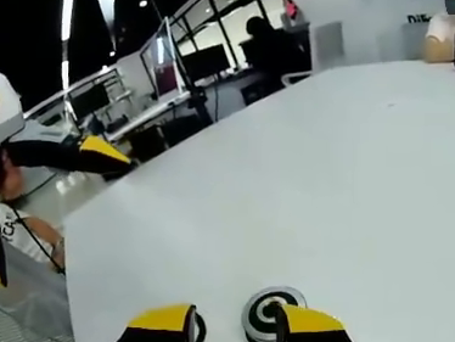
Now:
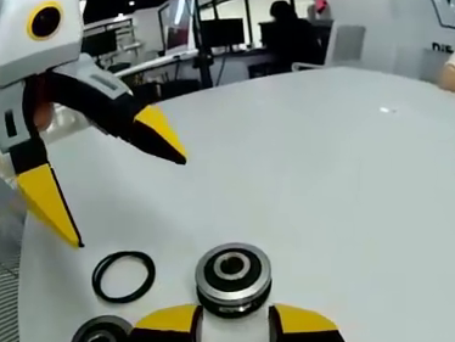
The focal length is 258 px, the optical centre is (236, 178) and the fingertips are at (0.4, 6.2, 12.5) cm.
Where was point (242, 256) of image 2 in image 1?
[279, 298]
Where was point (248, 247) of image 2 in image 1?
[284, 289]
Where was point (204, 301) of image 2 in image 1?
out of view
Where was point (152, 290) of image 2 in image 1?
[206, 341]
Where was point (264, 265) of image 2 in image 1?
[299, 302]
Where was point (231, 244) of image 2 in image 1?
[269, 288]
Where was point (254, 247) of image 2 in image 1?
[289, 287]
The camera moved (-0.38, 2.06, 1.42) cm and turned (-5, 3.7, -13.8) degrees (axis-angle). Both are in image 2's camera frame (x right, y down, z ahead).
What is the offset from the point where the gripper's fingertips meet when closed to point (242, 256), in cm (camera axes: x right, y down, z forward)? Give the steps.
Same point in image 1: (279, 298)
Lens distortion: too large to triangulate
Depth by eye ≈ 14.1 cm
Right of the camera ≈ 0.4 cm
Down from the camera ≈ 4.4 cm
Offset = (right, down, depth) − fingertips = (0.4, 4.4, 14.1) − (0.4, 6.2, 12.5) = (0.0, -1.8, 1.6) cm
Between the fingers? no
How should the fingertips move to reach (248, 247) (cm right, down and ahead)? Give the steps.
Same point in image 1: (284, 289)
Lens distortion: too large to triangulate
Depth by eye ≈ 14.8 cm
Right of the camera = (x − centre x) × depth / focal length = (248 − 236) × 14.8 / 258 = 0.7 cm
Down from the camera = (y − centre y) × depth / focal length = (247 − 178) × 14.8 / 258 = 4.0 cm
Offset = (right, down, depth) − fingertips = (0.7, 4.0, 14.8) − (0.4, 6.2, 12.5) = (0.3, -2.2, 2.3) cm
Between the fingers? no
